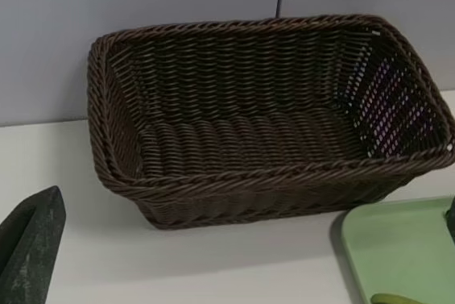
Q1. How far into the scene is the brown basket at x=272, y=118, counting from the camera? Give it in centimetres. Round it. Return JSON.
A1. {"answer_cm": 56}

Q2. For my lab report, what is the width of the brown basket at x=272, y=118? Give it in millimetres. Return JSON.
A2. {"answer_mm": 189}

